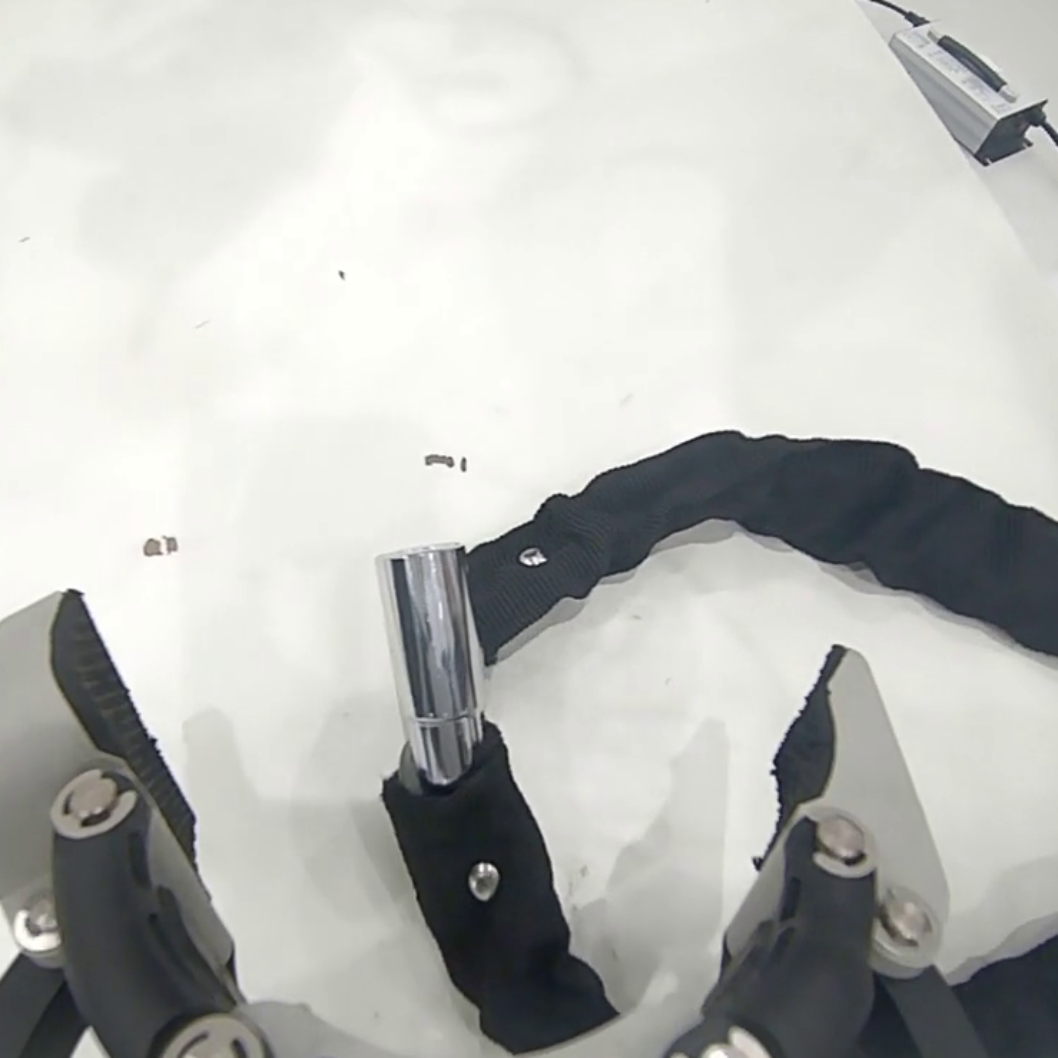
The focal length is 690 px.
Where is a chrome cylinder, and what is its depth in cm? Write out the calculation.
Pixel: (437, 665)
Opposite edges: (420, 548), (455, 780)
Size in pixels = √((455 − 420)² + (780 − 548)²) = 235 px
True size ≈ 4.3 cm
Distance = focal length × true size ÷ size in pixels = 690 × 4.3 ÷ 235 = 12.6 cm
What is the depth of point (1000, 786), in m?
0.161
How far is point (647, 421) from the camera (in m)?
0.198
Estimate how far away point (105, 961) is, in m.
0.070
